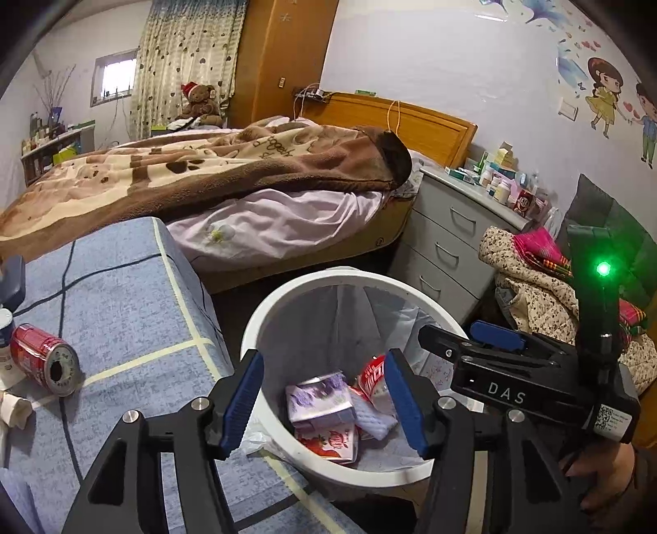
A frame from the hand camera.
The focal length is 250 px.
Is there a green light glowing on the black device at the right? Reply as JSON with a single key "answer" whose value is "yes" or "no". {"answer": "yes"}
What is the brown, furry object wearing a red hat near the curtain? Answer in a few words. a teddy bear
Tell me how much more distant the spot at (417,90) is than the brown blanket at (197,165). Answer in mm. Around 326 mm.
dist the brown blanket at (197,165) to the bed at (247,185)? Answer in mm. Around 336 mm.
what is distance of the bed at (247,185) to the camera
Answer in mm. Around 544 mm.
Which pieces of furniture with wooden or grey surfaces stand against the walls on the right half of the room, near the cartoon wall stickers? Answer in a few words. wooden headboard, grey drawer cabinet
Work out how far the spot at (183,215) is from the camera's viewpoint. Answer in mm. Around 470 mm.
